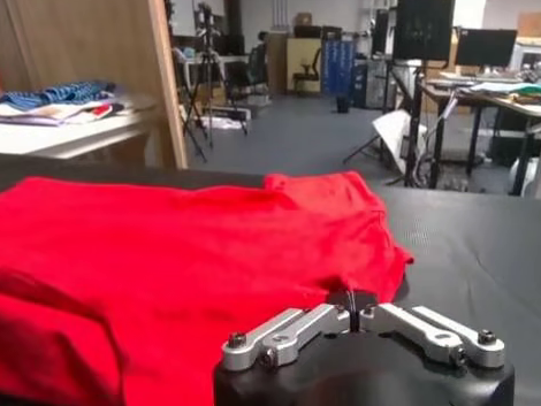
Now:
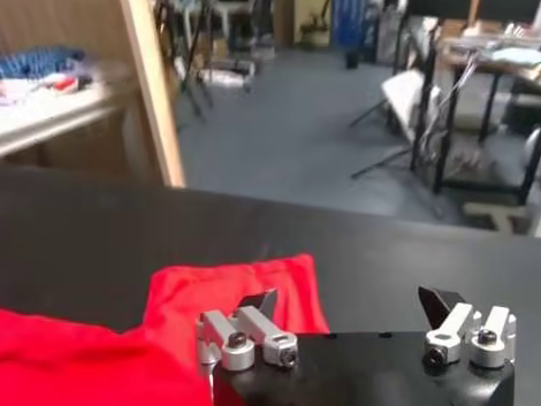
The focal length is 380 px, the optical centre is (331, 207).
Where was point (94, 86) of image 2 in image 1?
[125, 113]
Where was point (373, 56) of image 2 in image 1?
[363, 101]
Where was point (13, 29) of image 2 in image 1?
[47, 71]
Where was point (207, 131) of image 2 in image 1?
[208, 169]
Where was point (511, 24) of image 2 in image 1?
[488, 69]
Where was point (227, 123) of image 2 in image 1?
[226, 162]
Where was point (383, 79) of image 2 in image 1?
[373, 118]
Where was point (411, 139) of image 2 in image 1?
[402, 169]
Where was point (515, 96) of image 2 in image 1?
[496, 131]
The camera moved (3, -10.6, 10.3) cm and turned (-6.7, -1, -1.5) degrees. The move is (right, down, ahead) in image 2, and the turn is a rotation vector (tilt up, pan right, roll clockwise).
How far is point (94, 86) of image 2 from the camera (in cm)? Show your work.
Match in image 1: (125, 113)
Lens distortion: small
With the camera's turn undone = (125, 113) rotated by (6.7, 1, 1.5) degrees = (129, 60)
Disparity in x = 129 - 94 = 35 px
Pixels from centre = 129 - 331 = -202 px
Depth = (focal length * move right - pixels from centre * move ahead) / disparity = (380 * 3 - (-202) * 10.3) / 35 = (1140 - (-2080.6)) / 35 = 3220.6 / 35 = 92.0 cm
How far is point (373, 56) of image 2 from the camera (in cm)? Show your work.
Match in image 1: (363, 101)
Lens distortion: small
With the camera's turn undone = (363, 101) rotated by (6.7, 1, 1.5) degrees = (375, 52)
Disparity in y = 52 - 56 = -4 px, too small to triangulate
Estimated depth ≈ 601.0 cm
